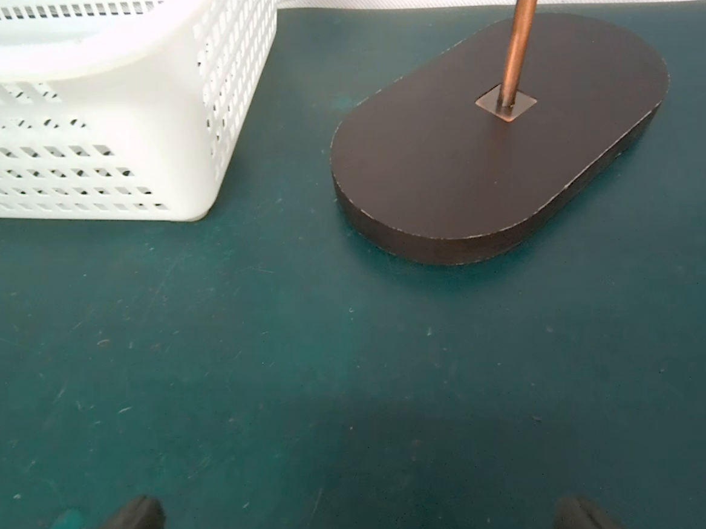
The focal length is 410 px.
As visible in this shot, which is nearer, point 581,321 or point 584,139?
point 581,321

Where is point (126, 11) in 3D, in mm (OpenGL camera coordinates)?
(-193, 199, -355)

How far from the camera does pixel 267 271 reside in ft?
0.684

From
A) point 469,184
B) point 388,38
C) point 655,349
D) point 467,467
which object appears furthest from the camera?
point 388,38

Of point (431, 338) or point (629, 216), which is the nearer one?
point (431, 338)

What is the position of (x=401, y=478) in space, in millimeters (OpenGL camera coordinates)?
(18, -75, -148)

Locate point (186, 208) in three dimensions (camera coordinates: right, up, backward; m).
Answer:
(-0.090, 0.028, -0.219)

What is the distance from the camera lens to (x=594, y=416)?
16.0 centimetres

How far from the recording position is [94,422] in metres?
0.164

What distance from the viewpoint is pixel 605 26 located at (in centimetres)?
30.0

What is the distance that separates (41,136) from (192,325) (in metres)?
0.104

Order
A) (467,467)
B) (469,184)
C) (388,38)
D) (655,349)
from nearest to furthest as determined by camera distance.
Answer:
(467,467) → (655,349) → (469,184) → (388,38)

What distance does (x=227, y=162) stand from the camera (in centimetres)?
24.8

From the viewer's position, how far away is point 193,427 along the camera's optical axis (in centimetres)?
16.2

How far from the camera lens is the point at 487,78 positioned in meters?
0.266

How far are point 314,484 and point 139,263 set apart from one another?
0.143m

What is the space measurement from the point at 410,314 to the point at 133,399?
0.128 meters

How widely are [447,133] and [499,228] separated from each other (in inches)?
2.69

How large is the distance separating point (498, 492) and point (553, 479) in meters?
0.021

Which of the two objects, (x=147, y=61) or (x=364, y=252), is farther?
(x=364, y=252)

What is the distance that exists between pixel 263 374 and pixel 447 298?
91 mm

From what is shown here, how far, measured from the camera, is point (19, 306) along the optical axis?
0.200 metres

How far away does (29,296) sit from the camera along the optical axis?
8.03 inches
